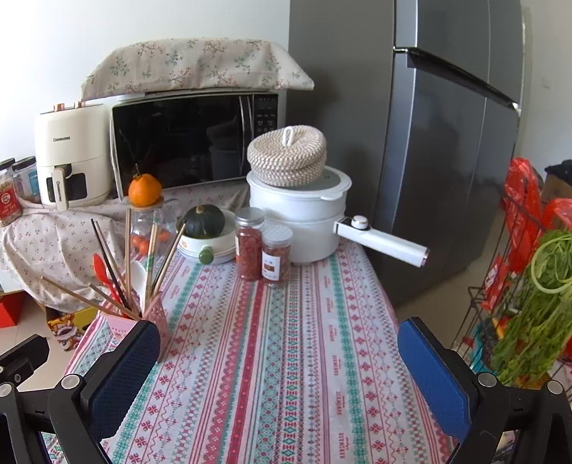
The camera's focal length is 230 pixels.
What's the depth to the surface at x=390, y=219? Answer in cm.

69.5cm

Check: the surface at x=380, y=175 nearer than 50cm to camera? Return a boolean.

false

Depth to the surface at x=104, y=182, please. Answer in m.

0.683m

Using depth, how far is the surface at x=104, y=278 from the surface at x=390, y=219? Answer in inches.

25.8in

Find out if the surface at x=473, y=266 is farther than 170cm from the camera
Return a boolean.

false

